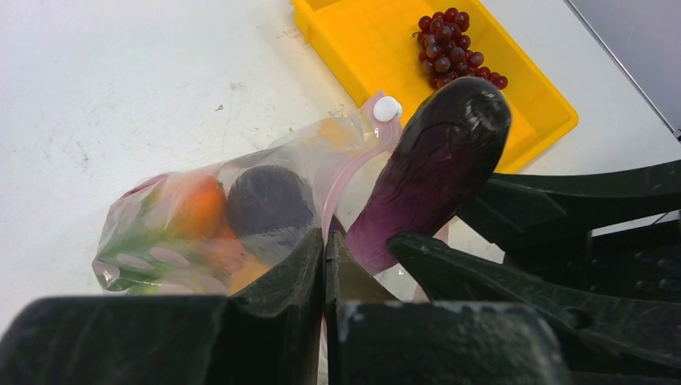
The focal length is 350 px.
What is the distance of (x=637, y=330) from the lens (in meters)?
0.113

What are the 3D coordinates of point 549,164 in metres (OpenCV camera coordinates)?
(0.312, -0.049, 0.510)

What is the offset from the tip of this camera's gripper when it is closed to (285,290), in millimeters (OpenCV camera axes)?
(-7, 5, -67)

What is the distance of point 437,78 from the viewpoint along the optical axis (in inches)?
19.16

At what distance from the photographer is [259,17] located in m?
0.495

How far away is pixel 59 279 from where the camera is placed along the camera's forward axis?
35.0cm

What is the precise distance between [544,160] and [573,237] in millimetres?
385

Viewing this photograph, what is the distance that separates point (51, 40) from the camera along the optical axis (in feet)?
1.399

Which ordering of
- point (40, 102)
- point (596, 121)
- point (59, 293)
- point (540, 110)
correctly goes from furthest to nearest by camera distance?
1. point (596, 121)
2. point (540, 110)
3. point (40, 102)
4. point (59, 293)

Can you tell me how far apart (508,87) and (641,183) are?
415 millimetres

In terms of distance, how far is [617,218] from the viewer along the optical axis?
16.1 cm

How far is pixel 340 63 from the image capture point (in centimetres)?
45.0

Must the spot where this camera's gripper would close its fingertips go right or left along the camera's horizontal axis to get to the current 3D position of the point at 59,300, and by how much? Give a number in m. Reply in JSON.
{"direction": "left", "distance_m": 0.022}

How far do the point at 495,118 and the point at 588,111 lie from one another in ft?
1.840

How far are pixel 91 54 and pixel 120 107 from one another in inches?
3.39

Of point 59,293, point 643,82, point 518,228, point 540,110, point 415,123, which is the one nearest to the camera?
point 415,123

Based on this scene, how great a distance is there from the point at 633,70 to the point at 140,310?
2.731 ft

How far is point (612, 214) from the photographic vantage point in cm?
16.1

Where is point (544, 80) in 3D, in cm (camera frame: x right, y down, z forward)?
(28.5, -16.1, 47.6)

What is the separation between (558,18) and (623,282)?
64.6 centimetres

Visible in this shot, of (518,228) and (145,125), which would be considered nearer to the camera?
(518,228)

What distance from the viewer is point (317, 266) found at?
108 mm

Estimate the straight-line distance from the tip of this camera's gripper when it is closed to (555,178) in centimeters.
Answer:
11.8

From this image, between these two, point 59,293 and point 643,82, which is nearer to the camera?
point 59,293

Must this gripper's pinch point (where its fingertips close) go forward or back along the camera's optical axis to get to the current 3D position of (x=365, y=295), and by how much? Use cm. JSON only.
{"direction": "back", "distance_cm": 7.0}

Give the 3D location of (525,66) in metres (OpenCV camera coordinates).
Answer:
(0.263, -0.183, 0.484)

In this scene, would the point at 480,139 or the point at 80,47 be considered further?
the point at 80,47
